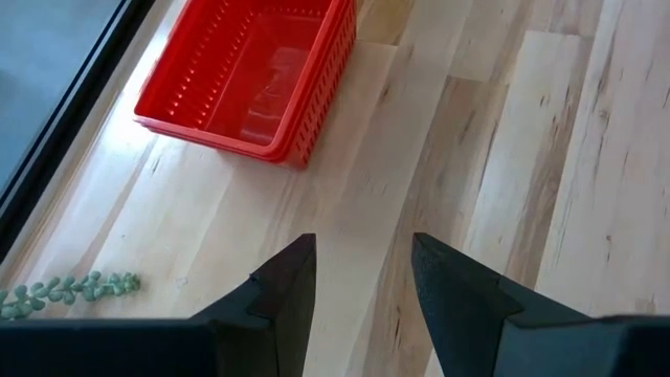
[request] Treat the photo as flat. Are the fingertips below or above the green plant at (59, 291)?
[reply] Above
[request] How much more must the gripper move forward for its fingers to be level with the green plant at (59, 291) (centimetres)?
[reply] Around 12.2 centimetres
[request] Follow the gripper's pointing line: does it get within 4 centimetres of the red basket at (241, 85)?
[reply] No
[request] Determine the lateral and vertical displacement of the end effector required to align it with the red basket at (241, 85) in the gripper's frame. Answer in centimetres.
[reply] Left 9.0 centimetres and up 4.3 centimetres
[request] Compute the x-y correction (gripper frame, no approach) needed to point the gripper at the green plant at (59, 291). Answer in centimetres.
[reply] Left 22.8 centimetres and down 10.7 centimetres
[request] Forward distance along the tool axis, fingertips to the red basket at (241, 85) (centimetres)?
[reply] Around 19.3 centimetres
